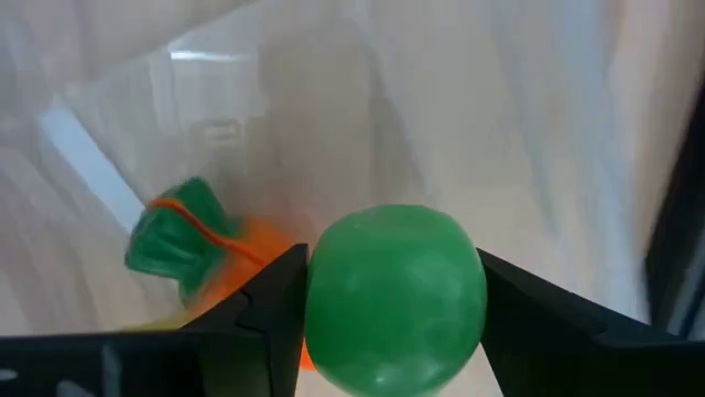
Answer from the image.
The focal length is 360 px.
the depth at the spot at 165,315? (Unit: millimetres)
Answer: 152 millimetres
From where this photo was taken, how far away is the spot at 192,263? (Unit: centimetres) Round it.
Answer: 11 centimetres
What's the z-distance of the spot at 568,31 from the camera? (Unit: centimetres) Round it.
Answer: 13 centimetres
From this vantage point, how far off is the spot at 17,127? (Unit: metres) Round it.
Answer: 0.12 metres
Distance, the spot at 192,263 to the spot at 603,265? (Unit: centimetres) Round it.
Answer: 18 centimetres
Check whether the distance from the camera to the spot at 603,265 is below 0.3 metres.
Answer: yes
